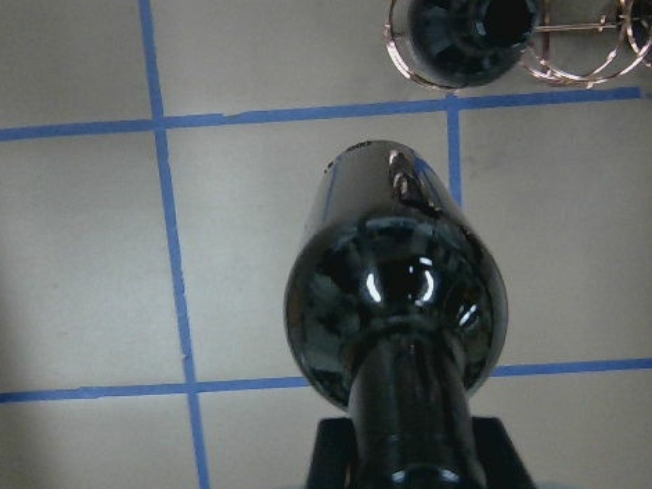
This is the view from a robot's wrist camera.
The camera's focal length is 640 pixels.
**Let me know the depth of the surface at [600, 81]. Use millimetres. Format: JSON**
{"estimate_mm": 491}

**Let me know the depth of the surface at [613, 183]. Use millimetres. Format: JSON**
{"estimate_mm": 520}

**Let me know the depth of the surface at [133, 61]. Use millimetres. Format: JSON**
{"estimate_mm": 528}

**Let me know the depth of the surface at [407, 369]. Use millimetres. Format: JSON**
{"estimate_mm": 155}

**Let me know the depth of the surface at [222, 387]. Use millimetres. Format: JSON**
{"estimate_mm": 592}

